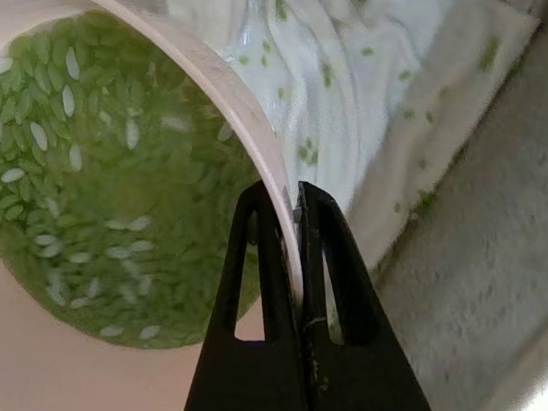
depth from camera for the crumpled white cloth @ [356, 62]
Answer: 36.5 centimeters
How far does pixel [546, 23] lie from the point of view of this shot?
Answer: 32.1 centimeters
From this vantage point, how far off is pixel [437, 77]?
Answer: 35.1 centimeters
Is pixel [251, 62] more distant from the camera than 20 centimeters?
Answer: yes
